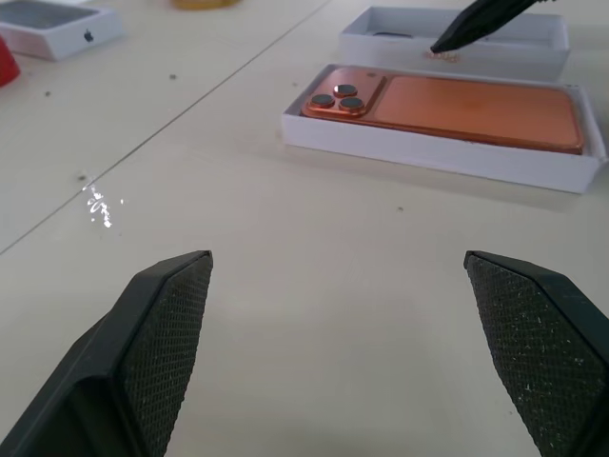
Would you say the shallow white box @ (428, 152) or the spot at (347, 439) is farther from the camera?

The shallow white box @ (428, 152)

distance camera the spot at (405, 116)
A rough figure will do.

Approximately 0.22 m

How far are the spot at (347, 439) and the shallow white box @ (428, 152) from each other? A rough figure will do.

Approximately 0.16 m

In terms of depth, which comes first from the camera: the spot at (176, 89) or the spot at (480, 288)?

The spot at (480, 288)

